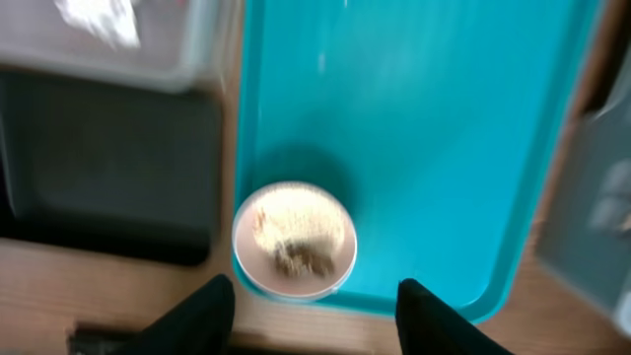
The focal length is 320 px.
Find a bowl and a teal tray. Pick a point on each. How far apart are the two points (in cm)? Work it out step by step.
Bowl: at (308, 287), depth ≈ 31.9 cm
Teal tray: at (406, 94), depth ≈ 30.2 cm
Offset across the image ≈ 21.0 cm
Depth offset = 31.9 − 30.2 = 1.7 cm
Total distance = √(offset across the image² + depth offset²) = √(21.0² + 1.7²) = 21.1 cm
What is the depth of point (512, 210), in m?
0.324
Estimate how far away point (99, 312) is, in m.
0.404
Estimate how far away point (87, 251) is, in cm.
38.1
